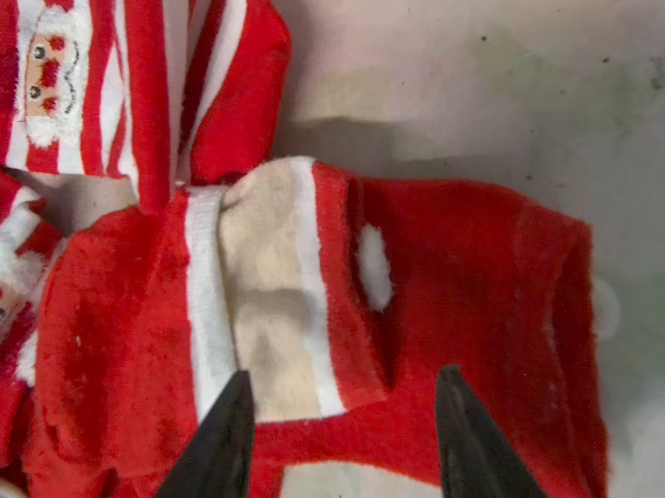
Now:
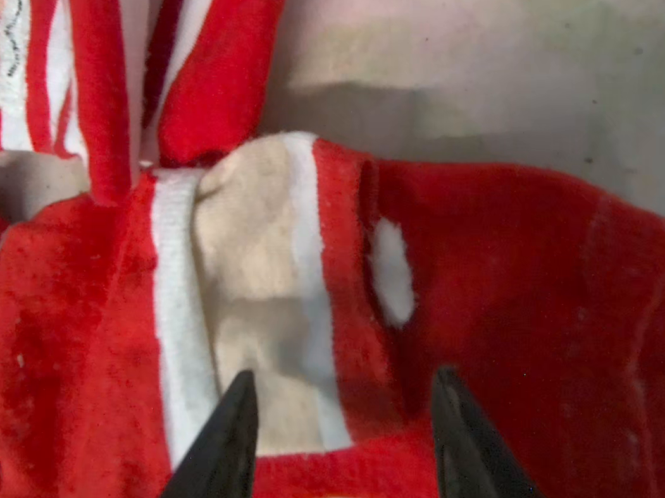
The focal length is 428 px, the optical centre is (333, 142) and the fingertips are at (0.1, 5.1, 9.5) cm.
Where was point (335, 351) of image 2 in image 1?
[329, 330]
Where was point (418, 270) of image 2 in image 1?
[394, 264]
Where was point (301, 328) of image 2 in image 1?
[303, 312]
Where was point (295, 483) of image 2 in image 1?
[298, 446]
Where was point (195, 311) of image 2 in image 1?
[220, 297]
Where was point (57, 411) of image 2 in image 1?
[103, 387]
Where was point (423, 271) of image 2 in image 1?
[398, 265]
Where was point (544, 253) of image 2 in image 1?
[488, 248]
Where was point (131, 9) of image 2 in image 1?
[174, 63]
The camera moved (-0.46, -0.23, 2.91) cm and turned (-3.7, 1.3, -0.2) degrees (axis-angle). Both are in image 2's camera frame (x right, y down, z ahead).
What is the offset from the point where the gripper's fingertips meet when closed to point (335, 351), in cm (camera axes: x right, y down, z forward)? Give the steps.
In image 1: (329, 330)
Lens distortion: small
Without the rotation = (329, 330) rotated by (3.7, -1.3, 0.2) degrees = (319, 298)
Disparity in y = 298 − 351 = -53 px
Pixels from centre = 298 − 142 = 156 px
Depth = (focal length × move down − pixels from centre × move ahead) ÷ disparity = (428 × (-0.23) − 156 × 2.91) ÷ (-53) = (-98.44 − 453.96) ÷ (-53) = -552.4 ÷ (-53) = 10.4 cm
Right of the camera ≈ 0.1 cm
Down from the camera ≈ 4.7 cm
Offset = (right, down, depth) − fingertips = (0.1, 4.7, 10.4) − (0.1, 5.1, 9.5) = (0.0, -0.4, 0.9) cm
Between the fingers? maybe
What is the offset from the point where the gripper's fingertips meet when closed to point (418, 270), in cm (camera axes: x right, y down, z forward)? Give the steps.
In image 1: (394, 264)
Lens distortion: small
Without the rotation = (394, 264) rotated by (3.7, -1.3, 0.2) degrees = (383, 234)
Disparity in y = 234 − 270 = -36 px
Pixels from centre = 234 − 142 = 92 px
Depth = (focal length × move down − pixels from centre × move ahead) ÷ disparity = (428 × (-0.23) − 92 × 2.91) ÷ (-36) = (-98.44 − 267.72) ÷ (-36) = -366.16 ÷ (-36) = 10.2 cm
Right of the camera ≈ 2.0 cm
Down from the camera ≈ 2.8 cm
Offset = (right, down, depth) − fingertips = (2.0, 2.8, 10.2) − (0.1, 5.1, 9.5) = (1.9, -2.3, 0.7) cm
Between the fingers? no
